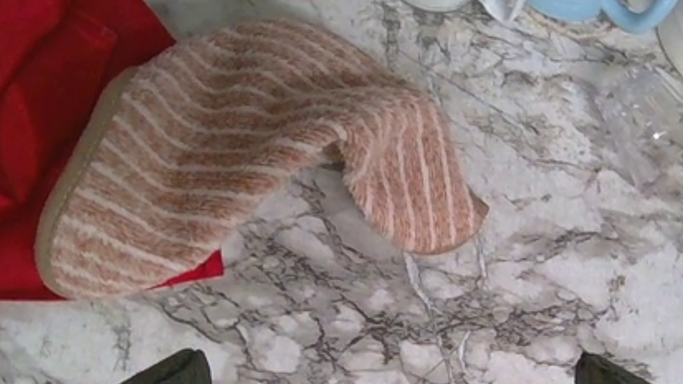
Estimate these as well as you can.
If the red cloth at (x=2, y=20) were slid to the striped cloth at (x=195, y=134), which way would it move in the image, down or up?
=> Down
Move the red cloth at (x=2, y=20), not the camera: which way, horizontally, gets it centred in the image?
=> Right
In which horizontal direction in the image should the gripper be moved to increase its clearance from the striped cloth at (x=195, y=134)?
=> Right
